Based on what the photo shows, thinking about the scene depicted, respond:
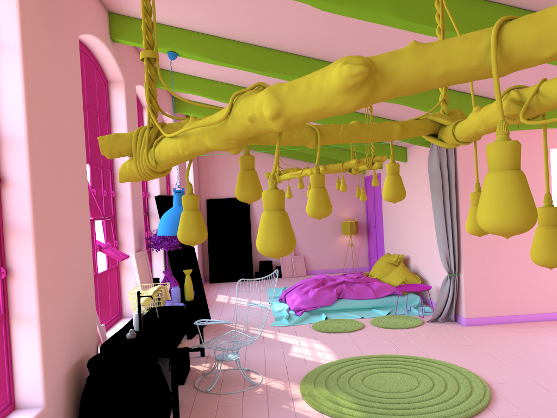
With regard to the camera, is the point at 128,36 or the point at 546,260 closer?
the point at 546,260

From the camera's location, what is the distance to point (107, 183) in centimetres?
553

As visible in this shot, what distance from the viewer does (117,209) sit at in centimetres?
575

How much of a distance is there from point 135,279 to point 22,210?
273 centimetres

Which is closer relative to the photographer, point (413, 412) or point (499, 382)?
point (413, 412)

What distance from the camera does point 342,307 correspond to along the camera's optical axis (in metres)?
8.50

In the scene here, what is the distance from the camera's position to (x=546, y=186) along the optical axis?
1357 millimetres

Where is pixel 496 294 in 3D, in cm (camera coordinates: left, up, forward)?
(-326, -120, 720)

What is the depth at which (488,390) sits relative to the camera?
470 cm

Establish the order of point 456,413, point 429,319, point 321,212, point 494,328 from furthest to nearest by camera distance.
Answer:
point 429,319
point 494,328
point 456,413
point 321,212

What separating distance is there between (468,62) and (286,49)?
457 cm

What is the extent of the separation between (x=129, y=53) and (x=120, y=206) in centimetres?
193

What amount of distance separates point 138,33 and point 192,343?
4.27 metres

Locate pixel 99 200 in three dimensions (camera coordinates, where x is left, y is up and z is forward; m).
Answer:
(1.93, 0.15, 5.21)

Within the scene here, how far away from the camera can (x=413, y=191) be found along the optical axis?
30.1 feet

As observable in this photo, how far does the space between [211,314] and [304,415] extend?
470cm

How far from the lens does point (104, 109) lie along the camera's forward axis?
18.4 ft

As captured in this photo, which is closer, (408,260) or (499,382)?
(499,382)

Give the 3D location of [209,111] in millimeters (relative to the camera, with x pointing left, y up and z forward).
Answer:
(1329, 1968, 9247)

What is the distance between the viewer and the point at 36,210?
3218 millimetres

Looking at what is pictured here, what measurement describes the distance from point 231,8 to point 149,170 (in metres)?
3.22

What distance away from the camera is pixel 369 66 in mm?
937

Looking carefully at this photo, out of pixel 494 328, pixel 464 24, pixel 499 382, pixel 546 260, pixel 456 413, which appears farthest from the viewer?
pixel 494 328
